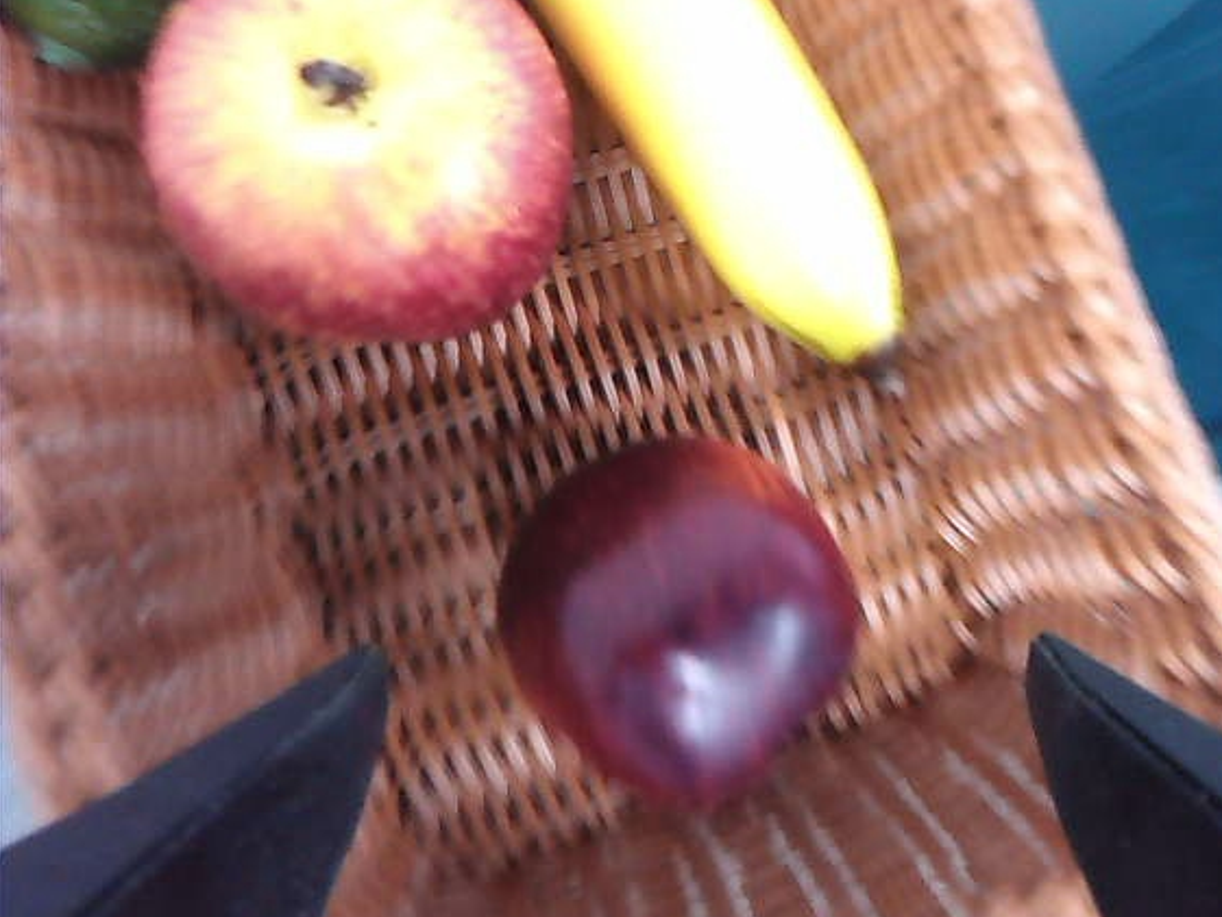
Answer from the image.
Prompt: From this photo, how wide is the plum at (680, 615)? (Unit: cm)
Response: ~6.0 cm.

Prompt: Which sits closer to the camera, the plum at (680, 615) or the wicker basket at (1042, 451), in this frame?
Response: The plum.

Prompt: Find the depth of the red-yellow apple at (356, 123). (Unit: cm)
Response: ~14.9 cm.

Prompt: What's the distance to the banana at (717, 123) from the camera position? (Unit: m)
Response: ~0.184 m.

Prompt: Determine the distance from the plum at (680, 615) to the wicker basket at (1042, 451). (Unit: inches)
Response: ~3.3 in.

